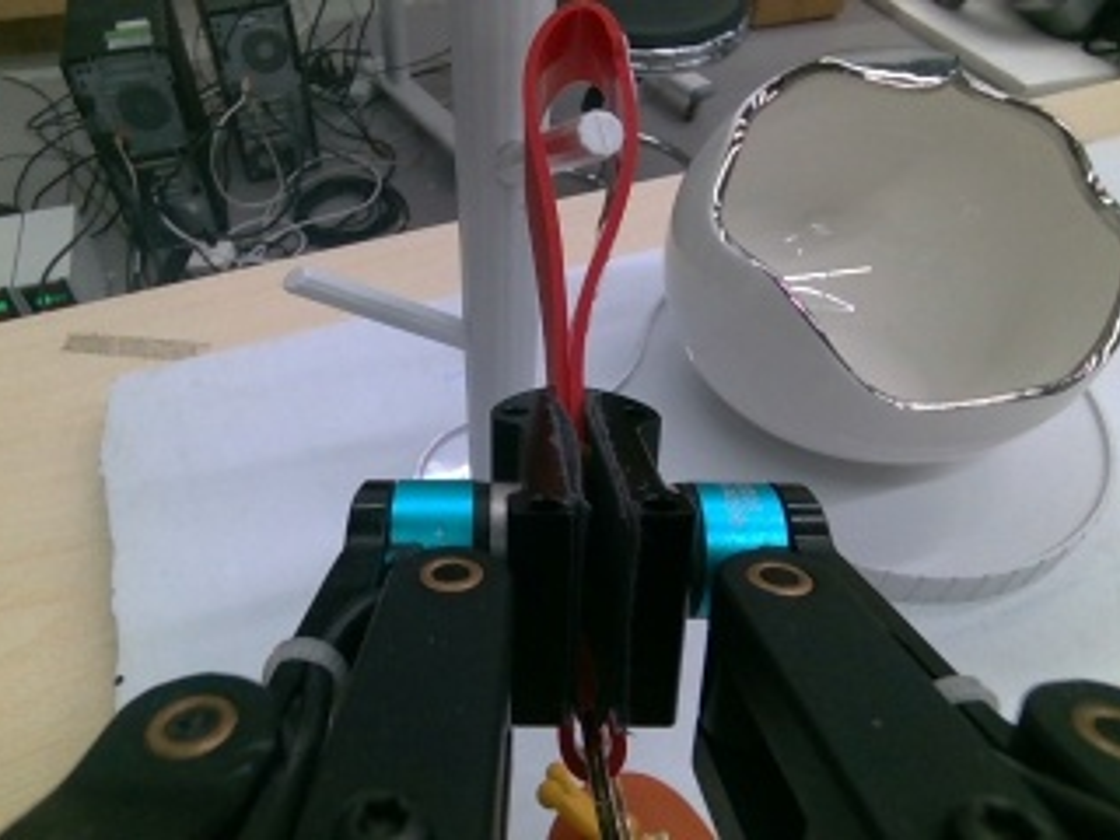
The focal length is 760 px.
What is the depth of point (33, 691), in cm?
23.8
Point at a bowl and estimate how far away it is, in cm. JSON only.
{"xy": [908, 250], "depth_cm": 27.8}
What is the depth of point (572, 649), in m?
0.08
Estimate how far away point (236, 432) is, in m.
0.29
